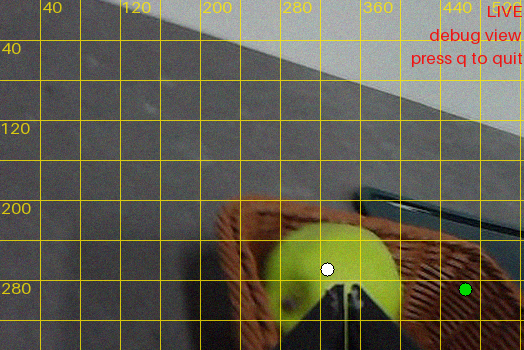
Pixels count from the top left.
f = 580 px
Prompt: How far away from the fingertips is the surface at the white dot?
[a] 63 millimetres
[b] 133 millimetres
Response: [b]

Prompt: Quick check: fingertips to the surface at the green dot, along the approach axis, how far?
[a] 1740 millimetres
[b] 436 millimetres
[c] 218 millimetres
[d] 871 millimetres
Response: [c]

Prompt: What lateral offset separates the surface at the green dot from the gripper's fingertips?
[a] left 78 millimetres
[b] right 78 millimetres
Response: [b]

